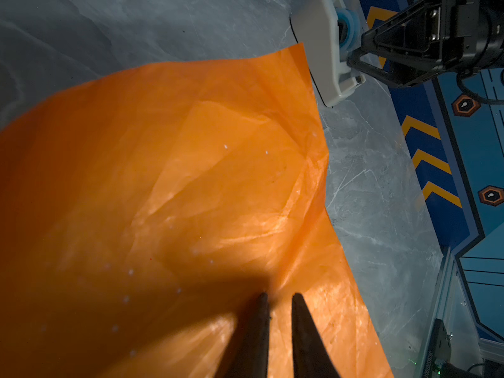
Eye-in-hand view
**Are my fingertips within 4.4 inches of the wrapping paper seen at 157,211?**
Yes

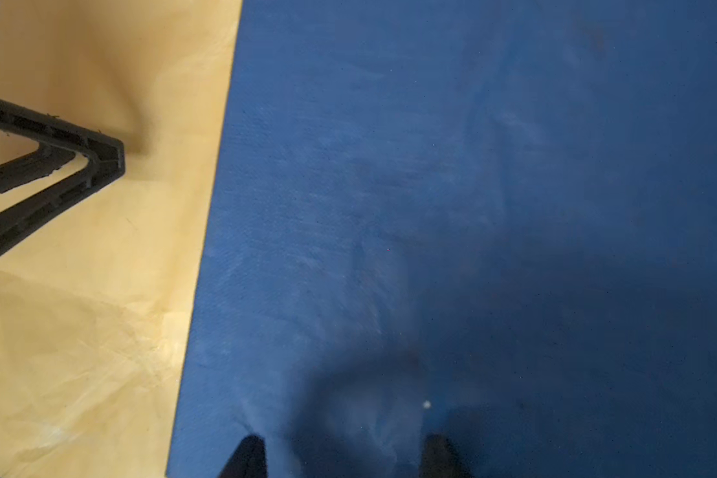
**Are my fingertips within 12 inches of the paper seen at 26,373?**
Yes

